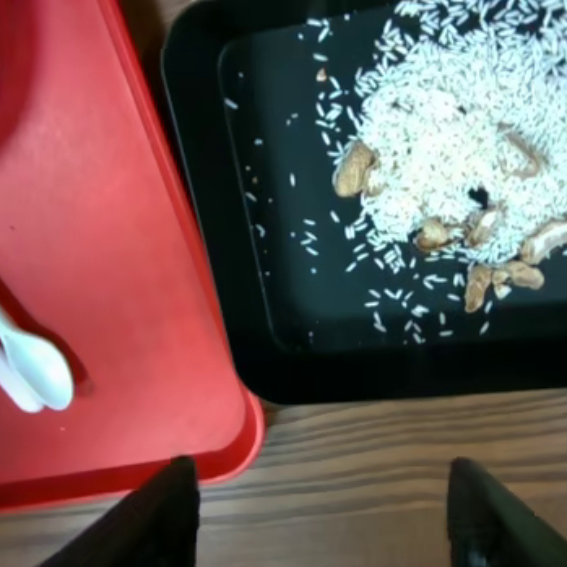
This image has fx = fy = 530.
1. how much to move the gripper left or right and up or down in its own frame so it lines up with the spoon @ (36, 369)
In the gripper's frame, pointing the fingers straight at the spoon @ (36, 369) calls for a shift of 17.4 centimetres to the left and 10.5 centimetres down.
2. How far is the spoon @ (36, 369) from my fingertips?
Looks like 28.2 centimetres.
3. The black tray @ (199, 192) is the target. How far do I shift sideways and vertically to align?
Slide 5.6 centimetres to the left and 1.2 centimetres up.
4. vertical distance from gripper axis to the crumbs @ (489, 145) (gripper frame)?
3.1 centimetres up in the tool frame.
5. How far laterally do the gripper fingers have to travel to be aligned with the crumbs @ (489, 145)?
Best guess: 7.5 centimetres to the right.
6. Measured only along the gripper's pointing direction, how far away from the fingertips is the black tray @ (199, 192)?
Roughly 16.1 centimetres.
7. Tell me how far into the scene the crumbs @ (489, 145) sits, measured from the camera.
About 23.8 centimetres.
